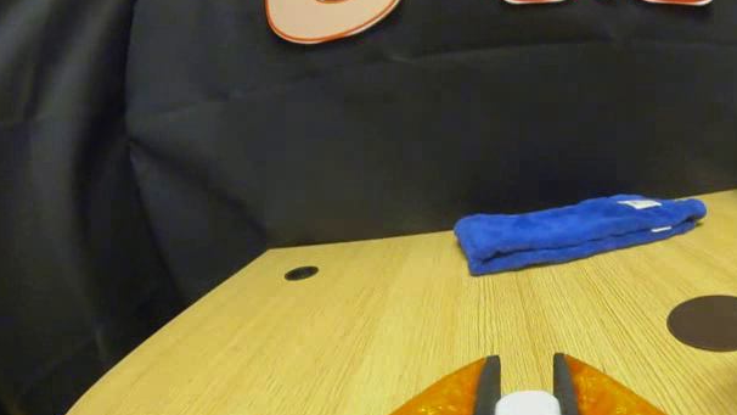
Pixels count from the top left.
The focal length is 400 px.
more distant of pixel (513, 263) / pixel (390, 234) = pixel (390, 234)
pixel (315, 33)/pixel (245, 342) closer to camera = pixel (245, 342)
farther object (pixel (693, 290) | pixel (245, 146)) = pixel (245, 146)
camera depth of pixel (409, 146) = 603 millimeters
